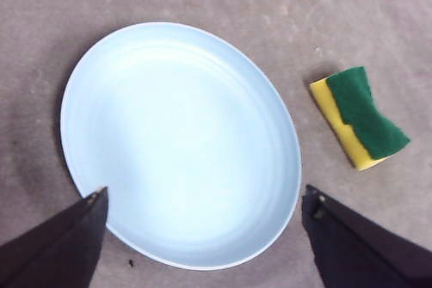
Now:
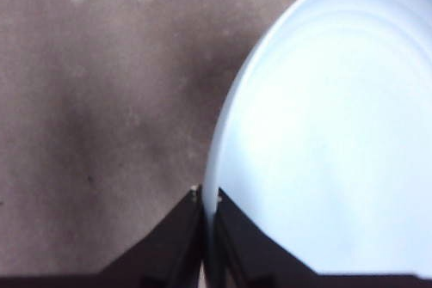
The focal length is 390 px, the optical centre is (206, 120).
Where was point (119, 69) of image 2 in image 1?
[31, 20]
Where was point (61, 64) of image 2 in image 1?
out of view
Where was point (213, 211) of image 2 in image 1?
on the gripper
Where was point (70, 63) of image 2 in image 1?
out of view
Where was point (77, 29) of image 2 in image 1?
out of view
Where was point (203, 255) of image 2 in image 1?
on the gripper
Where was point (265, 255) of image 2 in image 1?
on the gripper
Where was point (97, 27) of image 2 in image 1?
out of view
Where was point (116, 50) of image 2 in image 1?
out of view
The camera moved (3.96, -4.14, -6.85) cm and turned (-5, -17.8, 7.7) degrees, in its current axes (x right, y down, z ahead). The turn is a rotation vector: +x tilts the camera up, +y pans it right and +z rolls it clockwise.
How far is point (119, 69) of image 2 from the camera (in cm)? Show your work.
Match in image 1: (31, 20)
Lens distortion: small
Without the rotation = (31, 20) rotated by (5, 17.8, -7.7) degrees = (147, 8)
Disparity in y = 8 − 69 = -61 px
Pixels from centre = 8 − 120 = -112 px
Depth = (focal length × move down − pixels from centre × move ahead) / disparity = (390 × (-4.14) − (-112) × (-6.85)) / (-61) = (-1614.6 − 767.2) / (-61) = -2381.8 / (-61) = 39.0 cm
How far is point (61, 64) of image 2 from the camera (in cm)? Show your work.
Match in image 1: out of view, so can't triangulate
Depth by eye ≈ 38.9 cm
